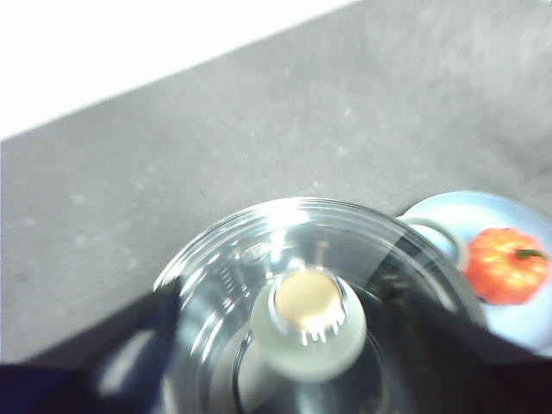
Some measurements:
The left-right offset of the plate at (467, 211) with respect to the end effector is 236 millimeters right.
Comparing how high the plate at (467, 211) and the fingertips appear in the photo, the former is higher.
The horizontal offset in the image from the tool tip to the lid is 18 millimeters left.
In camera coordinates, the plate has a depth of 502 millimeters.
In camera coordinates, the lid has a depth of 348 millimeters.
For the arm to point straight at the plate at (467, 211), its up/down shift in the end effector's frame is 109 millimeters down.
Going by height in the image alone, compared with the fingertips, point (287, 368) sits lower.
